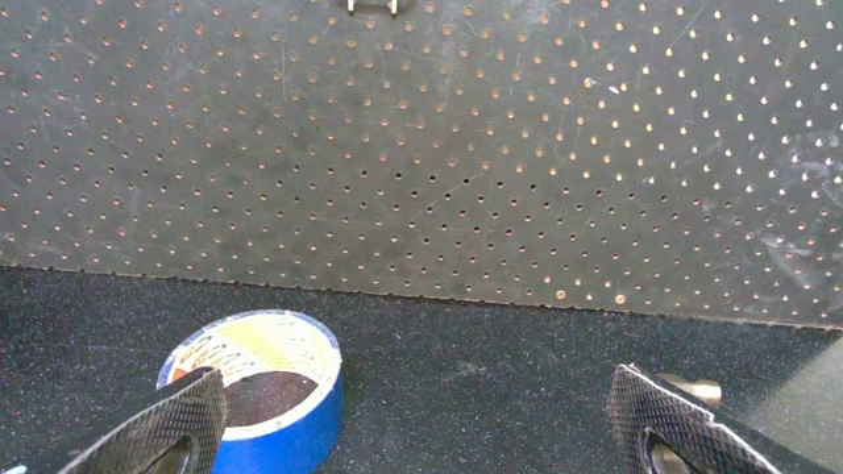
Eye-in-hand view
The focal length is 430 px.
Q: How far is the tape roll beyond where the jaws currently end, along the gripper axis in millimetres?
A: about 138mm
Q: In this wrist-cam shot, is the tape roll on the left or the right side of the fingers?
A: left
